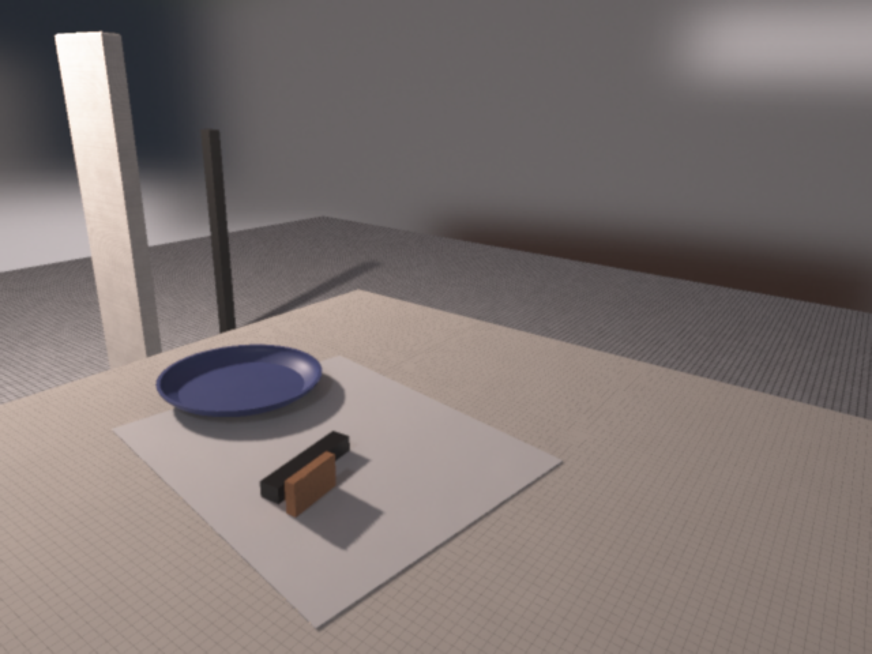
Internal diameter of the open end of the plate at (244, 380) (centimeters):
18.4 cm
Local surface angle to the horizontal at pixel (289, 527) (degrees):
0°
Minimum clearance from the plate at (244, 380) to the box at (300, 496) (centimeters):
13.5 cm
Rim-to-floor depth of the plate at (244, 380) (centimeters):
1.7 cm
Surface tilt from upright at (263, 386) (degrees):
90°
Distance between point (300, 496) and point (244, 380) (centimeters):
28.0 cm
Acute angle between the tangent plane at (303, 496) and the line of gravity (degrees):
0°
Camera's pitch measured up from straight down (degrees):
70°
